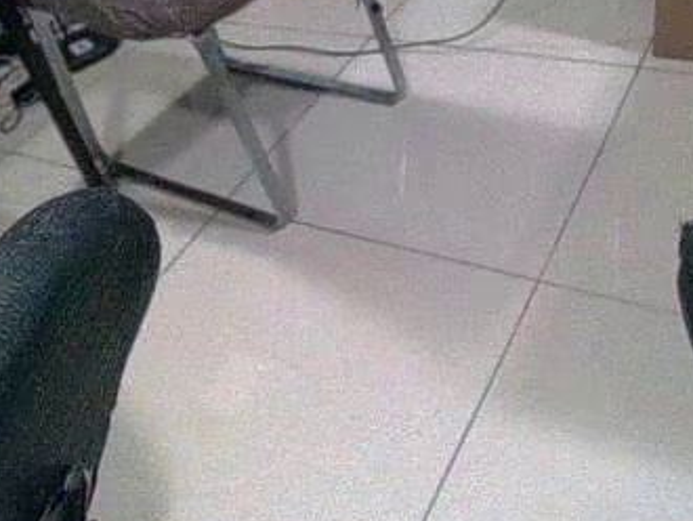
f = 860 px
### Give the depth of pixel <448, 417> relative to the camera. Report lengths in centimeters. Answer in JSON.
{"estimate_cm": 105.4}

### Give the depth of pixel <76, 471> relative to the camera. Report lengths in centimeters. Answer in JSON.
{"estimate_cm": 7.9}

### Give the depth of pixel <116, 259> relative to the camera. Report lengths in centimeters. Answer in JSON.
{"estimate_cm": 9.0}

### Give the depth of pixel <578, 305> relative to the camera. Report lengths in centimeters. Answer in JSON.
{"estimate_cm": 112.7}

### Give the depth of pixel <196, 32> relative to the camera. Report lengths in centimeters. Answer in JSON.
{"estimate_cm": 114.0}

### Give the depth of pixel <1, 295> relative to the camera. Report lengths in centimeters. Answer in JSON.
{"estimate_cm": 7.2}

